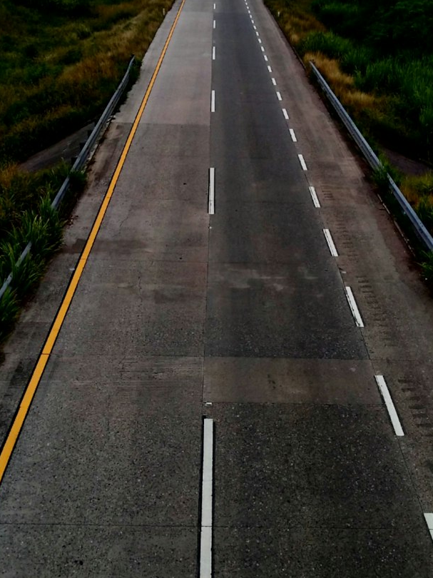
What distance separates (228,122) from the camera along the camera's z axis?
22.2 metres

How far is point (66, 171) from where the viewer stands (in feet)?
53.7

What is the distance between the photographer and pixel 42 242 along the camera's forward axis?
42.9ft

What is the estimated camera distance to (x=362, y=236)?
14484 millimetres

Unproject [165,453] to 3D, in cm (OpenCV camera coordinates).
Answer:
(-78, 249, 833)

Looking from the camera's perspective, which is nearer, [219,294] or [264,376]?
[264,376]

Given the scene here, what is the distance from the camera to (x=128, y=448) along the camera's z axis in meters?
8.42

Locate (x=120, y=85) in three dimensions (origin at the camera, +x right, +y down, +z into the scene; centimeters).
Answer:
(-434, -915, 2437)

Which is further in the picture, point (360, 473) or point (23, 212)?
point (23, 212)

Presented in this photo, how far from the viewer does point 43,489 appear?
774 cm

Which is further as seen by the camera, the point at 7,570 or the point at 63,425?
the point at 63,425

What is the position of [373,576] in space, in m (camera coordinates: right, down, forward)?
(1.94, 3.55, 6.84)

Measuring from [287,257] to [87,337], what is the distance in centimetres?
542

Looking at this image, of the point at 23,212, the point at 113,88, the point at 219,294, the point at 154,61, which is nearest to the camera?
the point at 219,294

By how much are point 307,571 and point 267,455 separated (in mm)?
1807

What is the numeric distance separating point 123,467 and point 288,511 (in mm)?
2461

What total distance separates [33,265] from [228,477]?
6.92 meters

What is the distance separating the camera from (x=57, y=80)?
26.5 meters

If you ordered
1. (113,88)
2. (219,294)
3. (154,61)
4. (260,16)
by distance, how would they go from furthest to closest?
(260,16) > (154,61) > (113,88) > (219,294)

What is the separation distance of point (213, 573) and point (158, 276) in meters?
7.02

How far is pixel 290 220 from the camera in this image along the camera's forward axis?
15.1 m

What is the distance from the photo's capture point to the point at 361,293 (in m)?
12.2

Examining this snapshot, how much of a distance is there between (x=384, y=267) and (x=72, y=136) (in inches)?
536
